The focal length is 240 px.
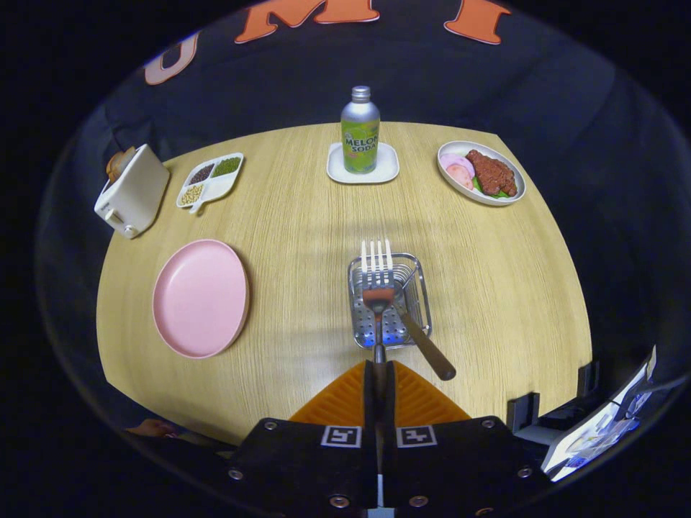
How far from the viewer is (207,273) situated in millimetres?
345

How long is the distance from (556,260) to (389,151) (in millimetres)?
429

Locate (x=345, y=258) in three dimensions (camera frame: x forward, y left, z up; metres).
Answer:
(0.347, 0.000, 0.001)

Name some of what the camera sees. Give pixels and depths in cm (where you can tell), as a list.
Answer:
- pink plate (200, 297): 32.7 cm
- square wire cutlery holder (365, 324)
- spoon (421, 338)

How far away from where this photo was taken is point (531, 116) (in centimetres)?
42.5

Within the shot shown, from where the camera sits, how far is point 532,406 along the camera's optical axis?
0.599 feet

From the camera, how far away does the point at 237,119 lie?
57.8 centimetres

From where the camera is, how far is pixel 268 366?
0.275m

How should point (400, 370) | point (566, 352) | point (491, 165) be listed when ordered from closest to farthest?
point (400, 370) < point (566, 352) < point (491, 165)

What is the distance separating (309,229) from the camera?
0.377 meters

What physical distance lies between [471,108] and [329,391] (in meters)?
0.820

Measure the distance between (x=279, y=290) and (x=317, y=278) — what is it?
5.8 centimetres

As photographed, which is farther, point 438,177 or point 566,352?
point 438,177

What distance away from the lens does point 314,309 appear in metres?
0.311

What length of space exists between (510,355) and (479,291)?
0.123 m

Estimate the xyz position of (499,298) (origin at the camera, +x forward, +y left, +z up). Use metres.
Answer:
(0.292, -0.227, -0.067)

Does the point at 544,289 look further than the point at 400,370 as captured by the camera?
Yes

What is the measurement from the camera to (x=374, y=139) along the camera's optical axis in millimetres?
346
